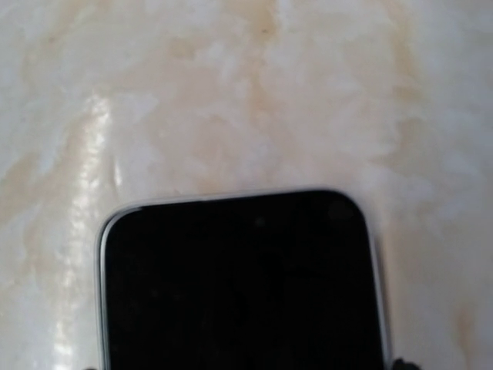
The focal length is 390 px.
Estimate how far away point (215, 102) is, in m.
0.12
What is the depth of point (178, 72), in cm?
12.8
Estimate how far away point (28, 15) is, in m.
0.14
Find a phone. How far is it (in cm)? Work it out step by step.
Location: (254, 280)
Edge pixels: (98, 279), (379, 279)
Size in pixels = 379 - 98 = 281 px
Actual size ≈ 7.8 cm
Depth = focal length * actual size / size in pixels = 390 * 7.8 / 281 = 10.8 cm
